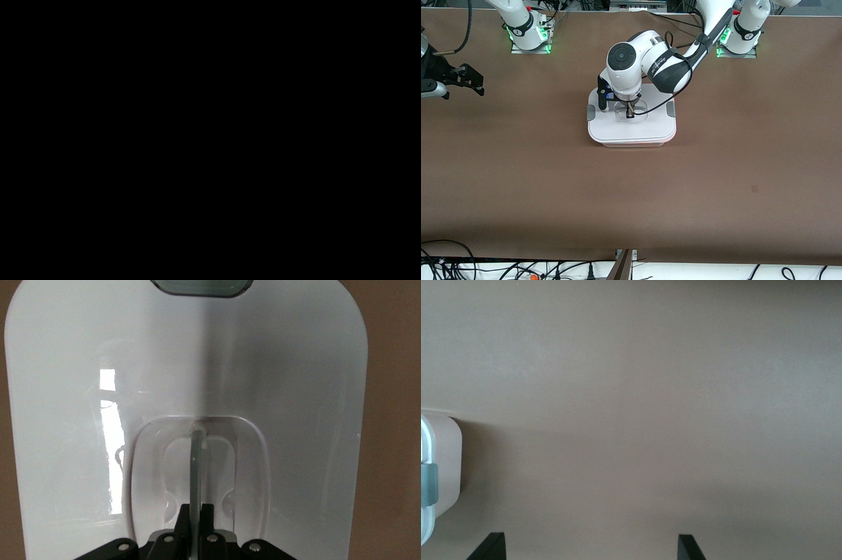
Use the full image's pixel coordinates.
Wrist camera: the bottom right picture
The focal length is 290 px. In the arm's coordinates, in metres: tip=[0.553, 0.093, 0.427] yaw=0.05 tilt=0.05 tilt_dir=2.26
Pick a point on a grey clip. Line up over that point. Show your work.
Grey clip: pixel (424, 483)
Going straight down, the gripper lands at: (613, 450)
Offset right in the picture: about -0.284 m
Offset up in the picture: about -0.029 m
Picture right, in the arm's axes = (cos(yaw), sin(yaw)) = (cos(0.05), sin(0.05)) = (0.999, 0.050)
Picture up, in the arm's axes = (-sin(yaw), cos(yaw)) = (-0.050, 0.999)
Move = offset right * picture right + offset up * picture up = -0.284 * (0.999, 0.050) + (-0.029) * (-0.050, 0.999) = (-0.282, -0.043) m
New position = tip + move = (0.553, 0.093) + (-0.282, -0.043) = (0.271, 0.050) m
Length of the move = sqrt((-0.282)^2 + (-0.043)^2) = 0.285 m
Lined up before the move (within 0.02 m)? 0.285 >= 0.02, so no
